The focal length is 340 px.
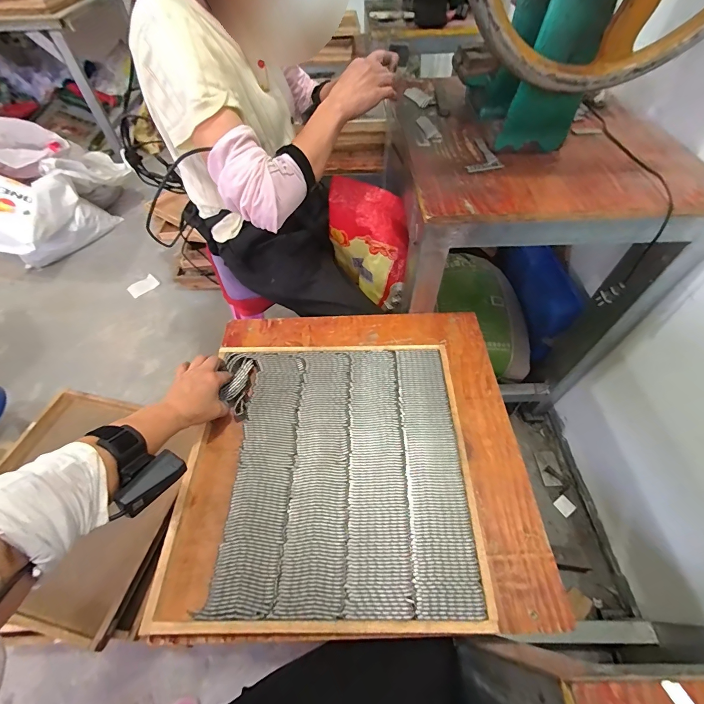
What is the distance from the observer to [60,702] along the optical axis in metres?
0.741

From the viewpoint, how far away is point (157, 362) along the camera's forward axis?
4.107 ft

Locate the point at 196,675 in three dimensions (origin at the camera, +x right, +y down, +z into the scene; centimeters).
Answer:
(-35.2, 73.1, 76.8)

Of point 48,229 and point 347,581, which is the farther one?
point 48,229

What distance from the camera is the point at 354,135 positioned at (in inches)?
41.03

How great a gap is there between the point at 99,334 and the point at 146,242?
55.8 cm

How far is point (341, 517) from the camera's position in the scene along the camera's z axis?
44.5 centimetres

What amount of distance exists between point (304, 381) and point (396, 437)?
17.6cm

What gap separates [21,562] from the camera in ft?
0.921

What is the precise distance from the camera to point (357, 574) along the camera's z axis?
405mm

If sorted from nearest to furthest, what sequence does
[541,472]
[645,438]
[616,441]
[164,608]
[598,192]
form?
[164,608], [598,192], [645,438], [616,441], [541,472]

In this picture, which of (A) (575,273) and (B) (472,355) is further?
(A) (575,273)

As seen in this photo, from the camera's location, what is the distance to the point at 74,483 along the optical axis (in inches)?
12.82

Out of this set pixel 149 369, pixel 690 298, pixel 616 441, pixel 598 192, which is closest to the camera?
pixel 598 192

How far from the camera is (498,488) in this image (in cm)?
49.1

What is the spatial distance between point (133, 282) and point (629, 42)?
5.604 ft

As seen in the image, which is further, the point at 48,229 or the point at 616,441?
the point at 48,229

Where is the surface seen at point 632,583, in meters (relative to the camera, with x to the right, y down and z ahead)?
(0.641, 0.530, 0.776)

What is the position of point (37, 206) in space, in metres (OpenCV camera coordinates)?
(-1.312, -0.607, 1.419)

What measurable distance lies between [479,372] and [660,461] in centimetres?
49.4

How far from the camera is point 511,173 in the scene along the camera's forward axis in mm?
579

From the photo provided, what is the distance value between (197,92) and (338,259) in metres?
0.496

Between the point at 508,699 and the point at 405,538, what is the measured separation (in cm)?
16.5
